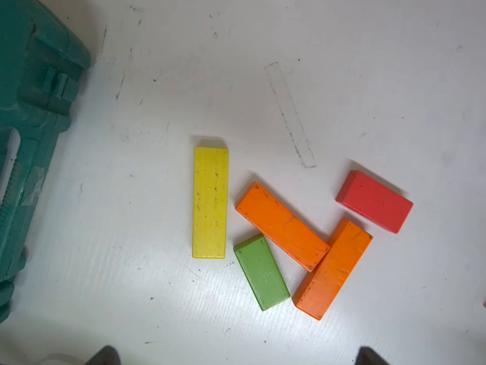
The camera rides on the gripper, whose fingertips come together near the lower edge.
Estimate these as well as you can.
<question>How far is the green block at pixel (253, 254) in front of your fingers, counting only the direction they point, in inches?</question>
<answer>That'd be 5.0 in.</answer>
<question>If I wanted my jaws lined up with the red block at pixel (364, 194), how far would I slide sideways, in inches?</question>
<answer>Roughly 4.3 in right for the red block at pixel (364, 194).</answer>
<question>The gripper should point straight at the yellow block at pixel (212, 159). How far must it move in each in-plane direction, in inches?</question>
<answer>It needs 0.8 in left and 1.1 in up.</answer>
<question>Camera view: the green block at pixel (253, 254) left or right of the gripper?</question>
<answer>The answer is right.</answer>
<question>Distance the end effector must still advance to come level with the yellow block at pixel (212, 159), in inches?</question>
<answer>About 5.8 in, forward only.</answer>
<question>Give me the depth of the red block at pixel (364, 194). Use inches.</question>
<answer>That's 8.9 in.</answer>
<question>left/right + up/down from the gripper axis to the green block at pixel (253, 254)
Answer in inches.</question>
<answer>In the end effector's frame, pointing the fingers straight at the green block at pixel (253, 254) calls for a shift of 0.5 in right and 1.8 in down.</answer>
